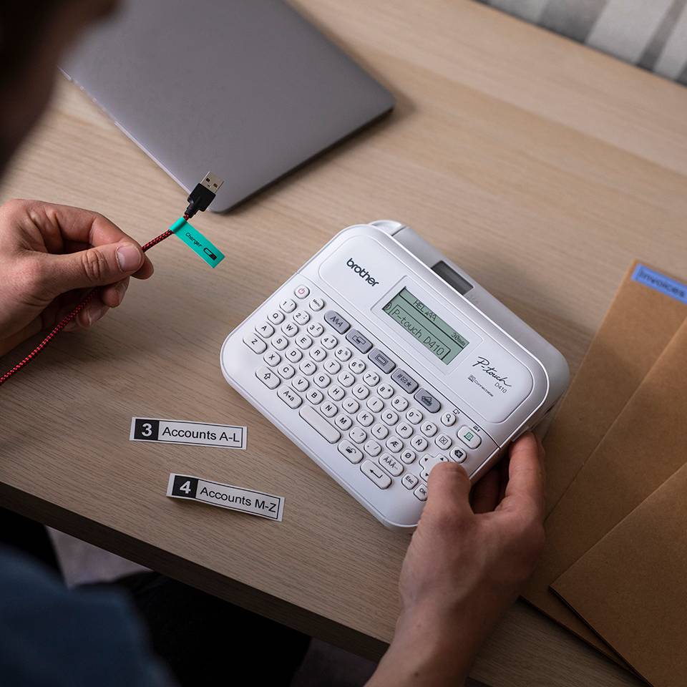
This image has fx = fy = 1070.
How broad is the teal cable label near (197, 242), in cm? Just the number.
1.1

Does the brother p-touch d410 printer near (392, 366) measure wider than 10 centimetres across? Write 1 for yes and 0 for no.
1

Teleop here, how wide is the usb connector so I can set the jaws, in cm? Just the number.
1.4

how far apart the brother p-touch d410 printer near (392, 366) and the lcd display screen near (425, 325)
(in cm) Just the number.
3.2

Report the depth value at the teal cable label near (197, 242). (in cm) Just the number.
66.2

